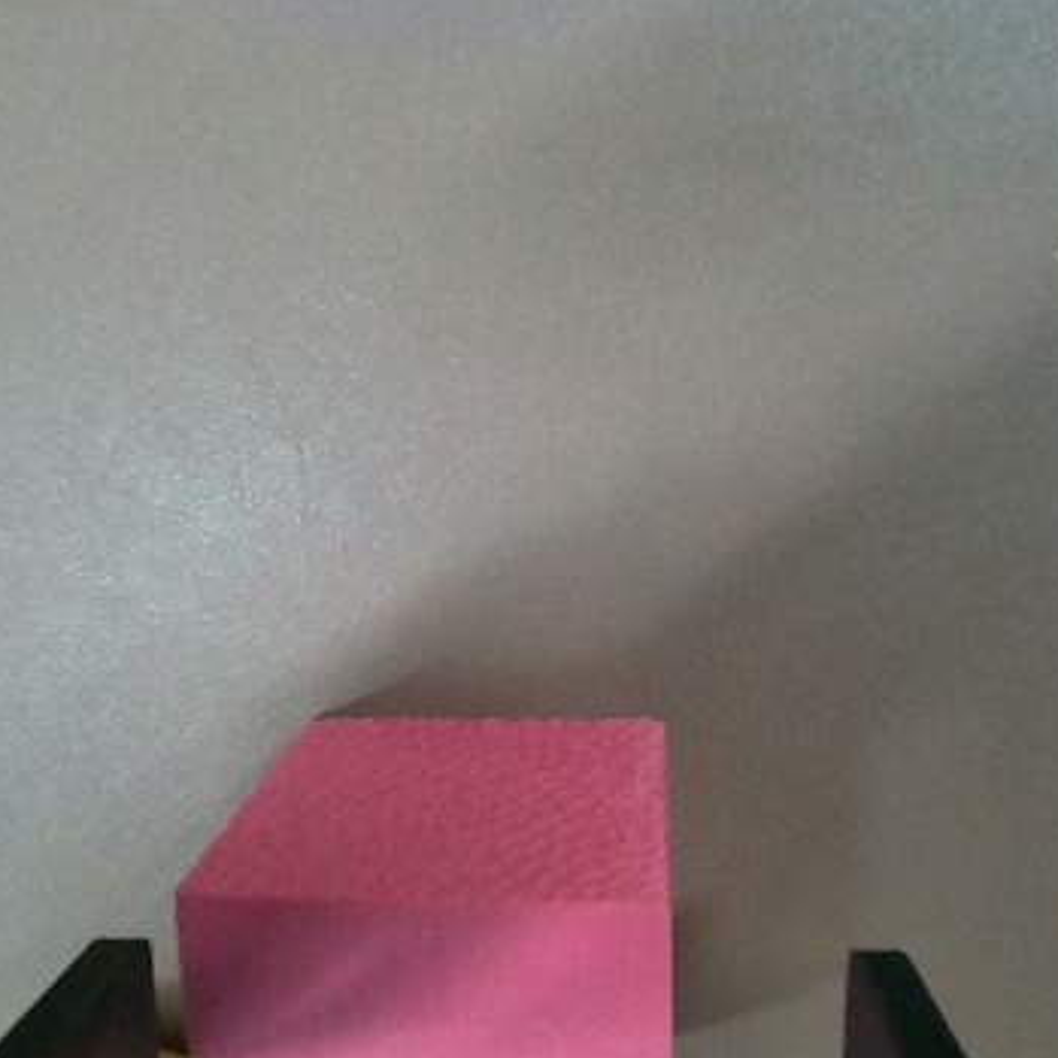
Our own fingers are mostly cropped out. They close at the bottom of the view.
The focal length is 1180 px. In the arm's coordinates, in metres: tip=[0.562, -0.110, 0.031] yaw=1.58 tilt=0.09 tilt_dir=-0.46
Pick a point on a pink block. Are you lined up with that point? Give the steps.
Pink block: pixel (428, 953)
Spot straight below the gripper: (502, 1008)
Error right in the image: about -0.005 m
Error up in the image: about 0.021 m
Image right, in the arm's axes = (cos(yaw), sin(yaw)) = (cos(1.58), sin(1.58)) = (-0.009, 1.000)
Image up, in the arm's axes = (-sin(yaw), cos(yaw)) = (-1.000, -0.009)
Move = error right * image right + error up * image up = -0.005 * (-0.009, 1.000) + 0.021 * (-1.000, -0.009) = (-0.021, -0.005) m
New position = tip + move = (0.562, -0.110) + (-0.021, -0.005) = (0.541, -0.115) m
Distance to move = sqrt((-0.021)^2 + (-0.005)^2) = 0.022 m
Lined up (within 0.02 m)? 0.022 >= 0.02, so no
